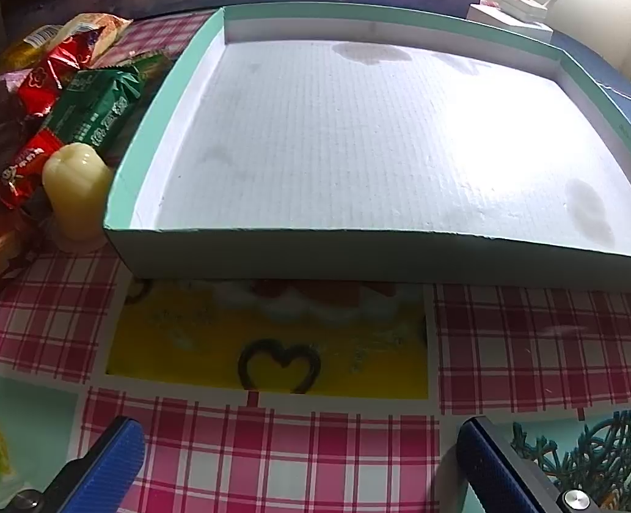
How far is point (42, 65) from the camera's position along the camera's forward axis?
0.16 metres

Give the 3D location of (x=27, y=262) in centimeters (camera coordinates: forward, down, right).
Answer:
(13.8, -0.3, -13.5)

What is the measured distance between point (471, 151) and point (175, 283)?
16.0 centimetres

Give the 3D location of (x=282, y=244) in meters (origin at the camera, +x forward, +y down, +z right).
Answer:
(0.117, -0.004, -0.010)

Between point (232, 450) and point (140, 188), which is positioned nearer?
point (232, 450)

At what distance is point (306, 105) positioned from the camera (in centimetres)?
20.2

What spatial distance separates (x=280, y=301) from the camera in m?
0.13

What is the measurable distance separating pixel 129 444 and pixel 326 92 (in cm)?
20.5

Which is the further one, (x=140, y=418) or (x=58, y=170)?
(x=58, y=170)

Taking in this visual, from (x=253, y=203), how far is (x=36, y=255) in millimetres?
109

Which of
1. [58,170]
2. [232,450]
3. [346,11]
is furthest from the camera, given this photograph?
[346,11]

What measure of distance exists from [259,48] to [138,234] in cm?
20.8

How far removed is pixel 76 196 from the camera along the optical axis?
13.3cm

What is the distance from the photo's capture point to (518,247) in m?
0.11

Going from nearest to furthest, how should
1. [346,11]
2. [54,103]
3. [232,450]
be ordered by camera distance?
1. [232,450]
2. [54,103]
3. [346,11]

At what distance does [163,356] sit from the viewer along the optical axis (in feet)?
0.40

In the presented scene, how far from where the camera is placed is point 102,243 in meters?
0.15

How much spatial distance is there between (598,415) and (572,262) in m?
0.06

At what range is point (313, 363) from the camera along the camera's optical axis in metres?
0.12

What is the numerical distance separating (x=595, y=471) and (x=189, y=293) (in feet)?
0.57

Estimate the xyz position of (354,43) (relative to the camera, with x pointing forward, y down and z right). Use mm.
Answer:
(259, -168, 32)

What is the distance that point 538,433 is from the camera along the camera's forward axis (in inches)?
4.15

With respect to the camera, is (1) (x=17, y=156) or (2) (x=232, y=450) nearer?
(2) (x=232, y=450)
